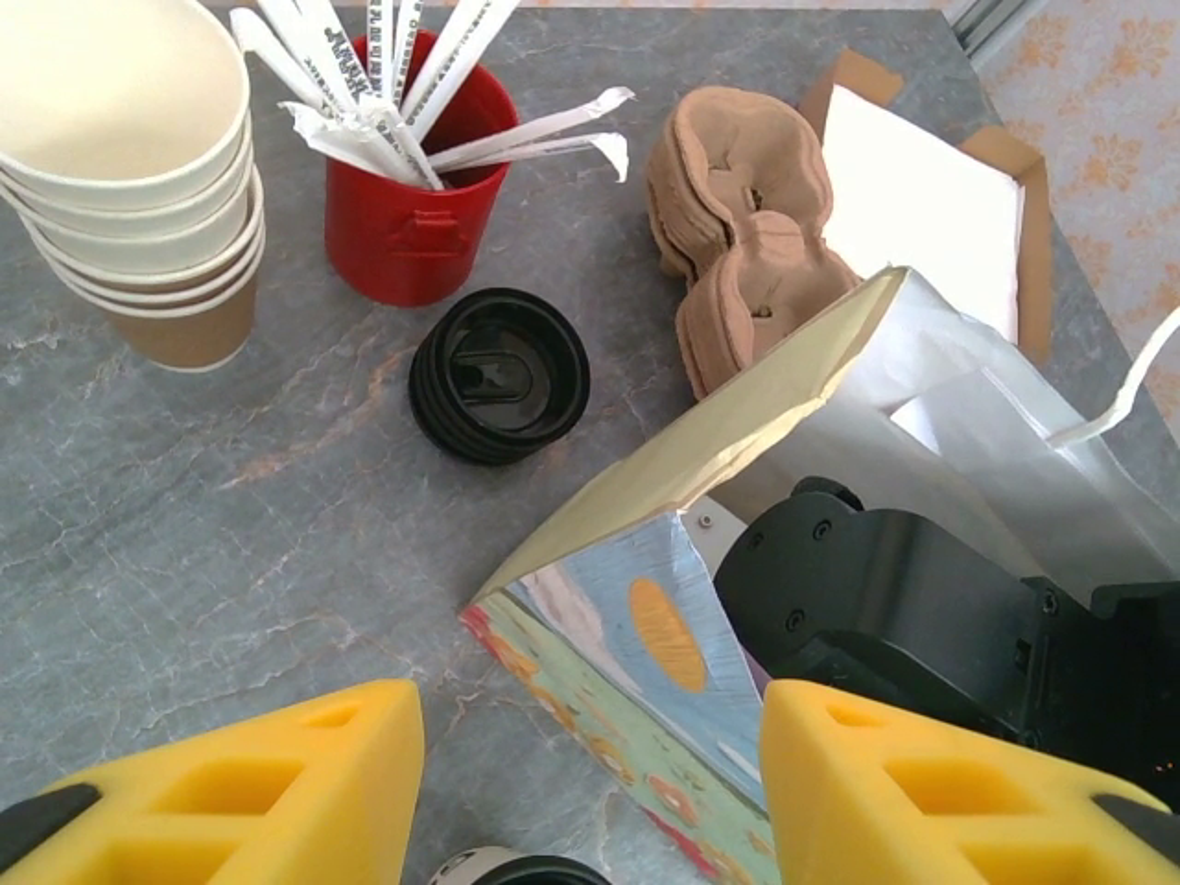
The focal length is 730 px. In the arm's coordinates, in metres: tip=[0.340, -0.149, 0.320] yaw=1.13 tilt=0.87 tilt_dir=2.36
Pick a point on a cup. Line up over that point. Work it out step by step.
Cup: pixel (402, 244)
Where the gripper would land: (376, 713)
Error right in the picture ≈ -0.014 m, ignoring height (the point only appears right of the landing spot because of the viewpoint)
Error up in the picture ≈ 0.226 m
Picture right, in the arm's axes = (cos(yaw), sin(yaw)) = (cos(1.13), sin(1.13)) = (0.427, 0.904)
Picture up, in the arm's axes = (-sin(yaw), cos(yaw)) = (-0.904, 0.427)
Move = error right × picture right + error up × picture up = -0.014 × (0.427, 0.904) + 0.226 × (-0.904, 0.427) = (-0.210, 0.084) m
Goal = tip + move = (0.340, -0.149) + (-0.210, 0.084) = (0.130, -0.065) m
Distance to move = √((-0.210)² + 0.084²) = 0.226 m
Lined up before moving (within 0.02 m)? 0.226 ≥ 0.02, so no
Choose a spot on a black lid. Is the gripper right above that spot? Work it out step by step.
Black lid: pixel (502, 367)
Where the gripper would land: (376, 713)
Error right in the picture ≈ 0.047 m
Error up in the picture ≈ 0.178 m
Picture right, in the arm's axes = (cos(yaw), sin(yaw)) = (cos(1.13), sin(1.13)) = (0.427, 0.904)
Picture up, in the arm's axes = (-sin(yaw), cos(yaw)) = (-0.904, 0.427)
Move = error right × picture right + error up × picture up = 0.047 × (0.427, 0.904) + 0.178 × (-0.904, 0.427) = (-0.141, 0.118) m
Goal = tip + move = (0.340, -0.149) + (-0.141, 0.118) = (0.199, -0.031) m
Distance to move = √((-0.141)² + 0.118²) = 0.184 m
Lined up (within 0.02 m)? 0.184 ≥ 0.02, so no
